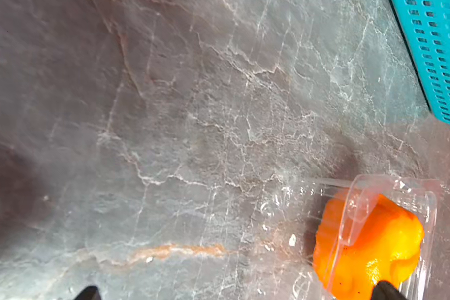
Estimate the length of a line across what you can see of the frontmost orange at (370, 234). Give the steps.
Real span ≈ 7.0 cm
Edges: (334, 295), (391, 201)
Span in pixels = √((391 − 334)² + (295 − 201)²) = 110 px
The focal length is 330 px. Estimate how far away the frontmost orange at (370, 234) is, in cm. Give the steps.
Distance from the camera = focal length × real span / span in pixels = 330 × 7.0 / 110 = 21.0 cm
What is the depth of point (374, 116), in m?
0.284
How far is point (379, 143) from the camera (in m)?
0.297
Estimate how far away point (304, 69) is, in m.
0.206
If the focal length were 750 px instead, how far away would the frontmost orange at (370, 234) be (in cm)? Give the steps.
Distance from the camera = focal length × real span / span in pixels = 750 × 7.0 / 110 = 47.7 cm
